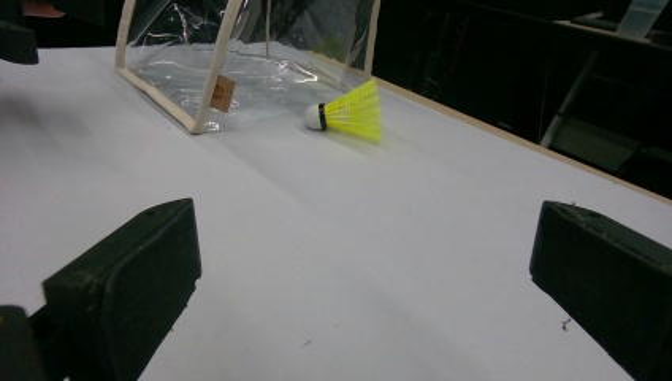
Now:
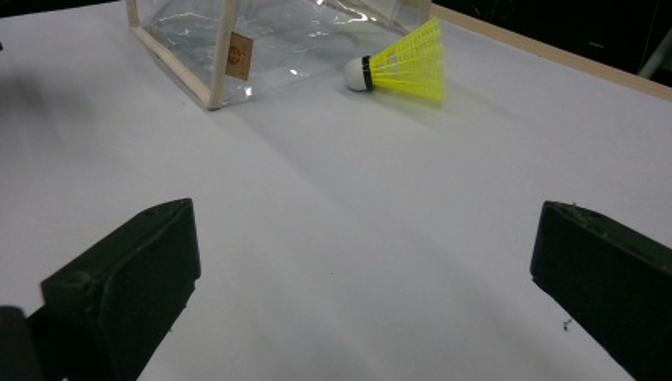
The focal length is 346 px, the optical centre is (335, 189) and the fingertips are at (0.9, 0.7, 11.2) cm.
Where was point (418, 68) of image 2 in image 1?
[361, 113]
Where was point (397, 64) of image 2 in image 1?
[345, 110]
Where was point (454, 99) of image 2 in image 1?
[388, 140]
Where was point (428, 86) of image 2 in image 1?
[369, 127]
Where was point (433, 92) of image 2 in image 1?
[372, 133]
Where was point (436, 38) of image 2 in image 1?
[374, 93]
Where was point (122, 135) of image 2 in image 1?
[116, 147]
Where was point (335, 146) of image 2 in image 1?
[297, 165]
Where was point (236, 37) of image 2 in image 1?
[222, 79]
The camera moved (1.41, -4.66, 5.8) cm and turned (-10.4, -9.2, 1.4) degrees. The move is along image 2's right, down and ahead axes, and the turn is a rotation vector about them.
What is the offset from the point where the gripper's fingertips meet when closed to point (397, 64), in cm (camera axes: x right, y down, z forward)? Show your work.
Same point in image 1: (345, 110)
Lens distortion: small
Without the rotation = (345, 110) rotated by (10.4, 9.2, -1.4) degrees = (401, 37)
Shift in y = 37 - 64 = -27 px
Pixels from centre = 37 - 189 = -152 px
Depth = (focal length * move down - pixels from centre * move ahead) / shift = (346 * (-4.66) - (-152) * 5.8) / (-27) = (-1612.36 - (-881.6)) / (-27) = -730.76 / (-27) = 27.1 cm
Right of the camera: about 4.8 cm
Down from the camera: about -9.9 cm
From the fingertips = (right, down, depth) - fingertips = (4.8, -9.9, 27.1) - (0.9, 0.7, 11.2) = (3.9, -10.6, 15.9) cm
Between the fingers? no
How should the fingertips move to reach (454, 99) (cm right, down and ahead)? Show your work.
Same point in image 1: (388, 140)
Lens distortion: small
Without the rotation = (388, 140) rotated by (10.4, 9.2, -1.4) degrees = (449, 68)
Shift in y = 68 - 99 = -31 px
Pixels from centre = 68 - 189 = -121 px
Depth = (focal length * move down - pixels from centre * move ahead) / shift = (346 * (-4.66) - (-121) * 5.8) / (-31) = (-1612.36 - (-701.8)) / (-31) = -910.56 / (-31) = 29.4 cm
Right of the camera = (x - centre x) * depth / focal length = (454 - 335) * 29.4 / 346 = 10.1 cm
Down from the camera = (y - centre y) * depth / focal length = (99 - 189) * 29.4 / 346 = -7.6 cm
From the fingertips = (right, down, depth) - fingertips = (10.1, -7.6, 29.4) - (0.9, 0.7, 11.2) = (9.2, -8.3, 18.2) cm
Between the fingers? no
